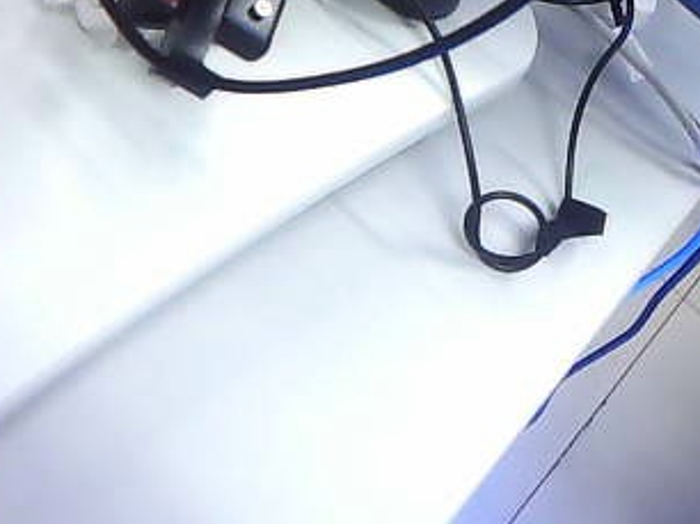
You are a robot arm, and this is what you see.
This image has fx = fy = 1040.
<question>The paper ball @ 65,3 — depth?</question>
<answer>0.437m</answer>
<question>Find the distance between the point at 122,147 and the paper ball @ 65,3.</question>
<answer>0.072m</answer>
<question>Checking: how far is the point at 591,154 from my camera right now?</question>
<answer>0.577m</answer>
